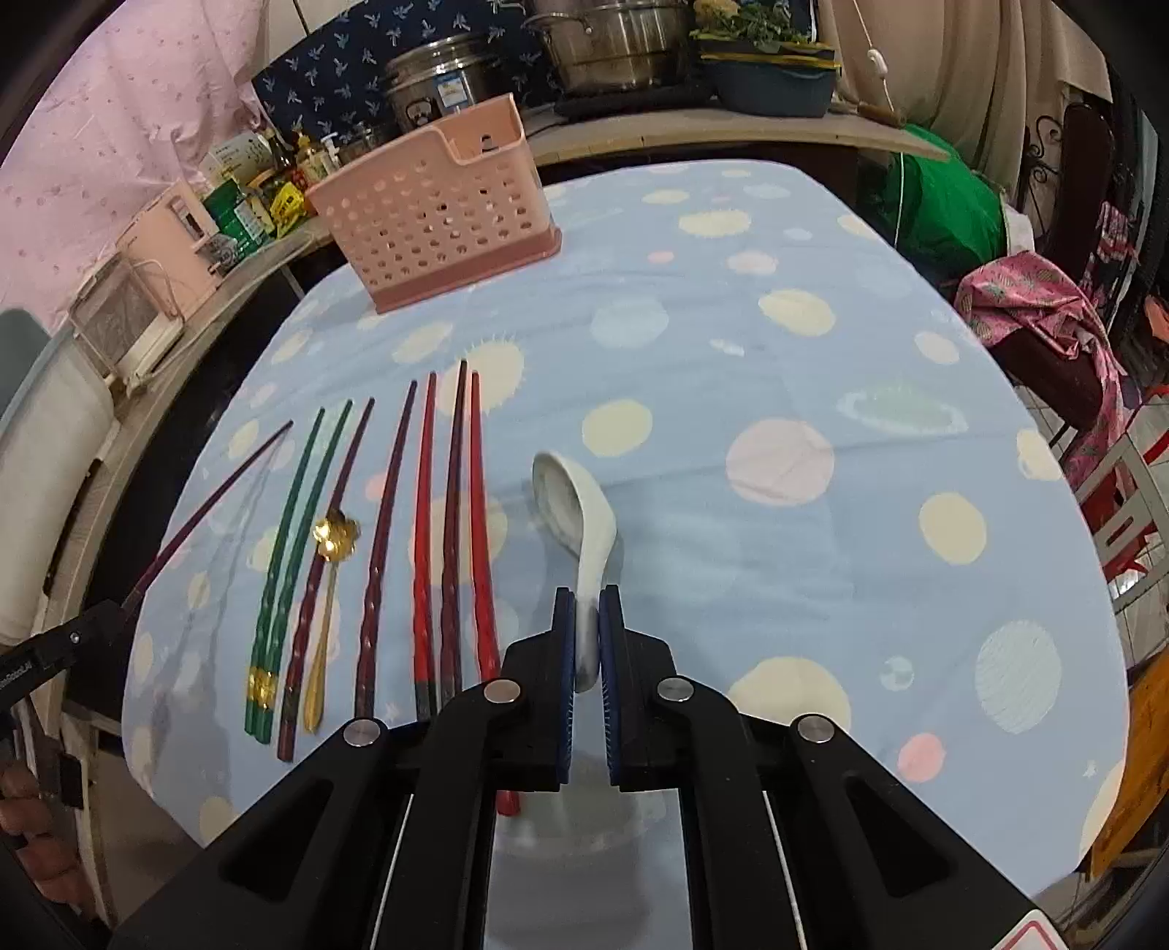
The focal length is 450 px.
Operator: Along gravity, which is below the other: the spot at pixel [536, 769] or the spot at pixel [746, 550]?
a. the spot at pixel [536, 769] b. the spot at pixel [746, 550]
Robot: b
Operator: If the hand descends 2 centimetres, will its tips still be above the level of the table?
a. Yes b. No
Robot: a
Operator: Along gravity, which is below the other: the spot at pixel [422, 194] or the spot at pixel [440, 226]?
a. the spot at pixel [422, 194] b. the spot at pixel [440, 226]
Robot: b
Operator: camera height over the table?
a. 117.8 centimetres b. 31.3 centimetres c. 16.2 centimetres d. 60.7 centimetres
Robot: c
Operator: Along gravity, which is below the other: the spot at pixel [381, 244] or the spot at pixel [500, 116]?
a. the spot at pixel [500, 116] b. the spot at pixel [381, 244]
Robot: b
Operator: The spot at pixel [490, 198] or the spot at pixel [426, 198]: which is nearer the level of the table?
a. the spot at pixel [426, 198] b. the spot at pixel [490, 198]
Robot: b
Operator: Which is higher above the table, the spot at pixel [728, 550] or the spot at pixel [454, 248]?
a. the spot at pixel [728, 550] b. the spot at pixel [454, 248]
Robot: b
